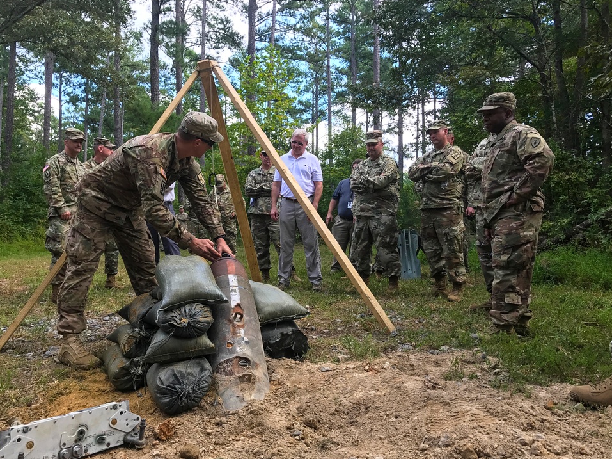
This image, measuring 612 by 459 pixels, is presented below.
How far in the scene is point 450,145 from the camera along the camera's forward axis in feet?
19.6

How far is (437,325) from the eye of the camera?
443 cm

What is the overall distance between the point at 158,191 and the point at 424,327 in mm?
2751

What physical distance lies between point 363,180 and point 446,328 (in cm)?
252

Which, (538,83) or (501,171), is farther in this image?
(538,83)

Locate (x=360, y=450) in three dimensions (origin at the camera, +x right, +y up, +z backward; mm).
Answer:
(261, -1062, -2171)

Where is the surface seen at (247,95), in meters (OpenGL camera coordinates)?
(-1.89, 4.31, -14.56)

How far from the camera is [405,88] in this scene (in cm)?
1608

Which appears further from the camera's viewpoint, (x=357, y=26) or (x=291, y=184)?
(x=357, y=26)

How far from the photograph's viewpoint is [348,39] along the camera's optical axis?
33343 millimetres

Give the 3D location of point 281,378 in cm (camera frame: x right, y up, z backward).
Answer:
(-16, -98, -299)

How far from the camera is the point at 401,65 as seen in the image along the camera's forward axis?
609 inches

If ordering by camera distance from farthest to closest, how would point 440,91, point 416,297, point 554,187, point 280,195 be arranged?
point 440,91 > point 554,187 > point 280,195 > point 416,297

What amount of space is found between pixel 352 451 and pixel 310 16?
1212 inches

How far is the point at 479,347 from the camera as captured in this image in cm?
363

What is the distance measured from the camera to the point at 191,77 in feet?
16.1

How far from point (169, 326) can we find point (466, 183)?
5.57 m

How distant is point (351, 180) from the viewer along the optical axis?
6536 millimetres

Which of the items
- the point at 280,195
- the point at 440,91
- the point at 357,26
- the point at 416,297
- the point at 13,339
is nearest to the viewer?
the point at 13,339

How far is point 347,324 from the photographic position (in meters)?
4.62

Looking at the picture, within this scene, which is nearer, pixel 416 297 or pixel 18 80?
pixel 416 297

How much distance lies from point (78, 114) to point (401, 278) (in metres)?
44.8

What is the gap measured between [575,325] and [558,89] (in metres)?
8.75
